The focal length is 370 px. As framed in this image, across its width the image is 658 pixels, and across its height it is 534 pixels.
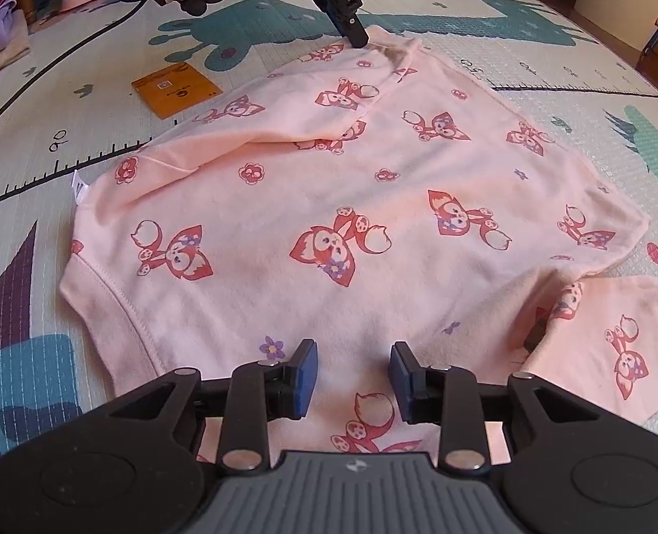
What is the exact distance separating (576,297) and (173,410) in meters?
0.171

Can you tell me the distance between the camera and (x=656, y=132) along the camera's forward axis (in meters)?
0.365

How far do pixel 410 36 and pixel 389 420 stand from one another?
416 millimetres

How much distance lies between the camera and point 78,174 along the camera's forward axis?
0.225 m

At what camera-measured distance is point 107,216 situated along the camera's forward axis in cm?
20.4

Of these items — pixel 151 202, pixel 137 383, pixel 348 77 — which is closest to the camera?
pixel 137 383

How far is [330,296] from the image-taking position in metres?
0.188

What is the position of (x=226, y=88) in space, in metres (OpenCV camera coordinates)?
(-0.088, -0.151, 0.288)

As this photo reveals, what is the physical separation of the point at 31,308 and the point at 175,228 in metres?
0.104

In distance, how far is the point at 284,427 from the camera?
15.2 centimetres

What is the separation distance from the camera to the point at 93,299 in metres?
0.171

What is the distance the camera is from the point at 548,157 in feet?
0.894

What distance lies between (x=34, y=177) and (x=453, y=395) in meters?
0.311

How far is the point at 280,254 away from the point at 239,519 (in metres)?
0.163

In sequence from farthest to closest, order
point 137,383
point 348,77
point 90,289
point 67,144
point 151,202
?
point 348,77 → point 67,144 → point 151,202 → point 90,289 → point 137,383

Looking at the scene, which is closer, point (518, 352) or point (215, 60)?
point (518, 352)

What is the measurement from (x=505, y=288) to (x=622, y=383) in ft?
0.352

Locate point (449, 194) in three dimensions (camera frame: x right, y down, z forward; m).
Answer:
(0.078, -0.047, 0.235)

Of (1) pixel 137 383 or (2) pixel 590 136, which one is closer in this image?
(1) pixel 137 383

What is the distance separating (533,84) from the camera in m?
0.357

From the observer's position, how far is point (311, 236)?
0.206 metres

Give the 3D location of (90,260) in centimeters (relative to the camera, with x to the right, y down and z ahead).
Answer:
(-13.5, -0.3, 18.3)

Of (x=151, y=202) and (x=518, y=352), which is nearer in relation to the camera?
(x=518, y=352)
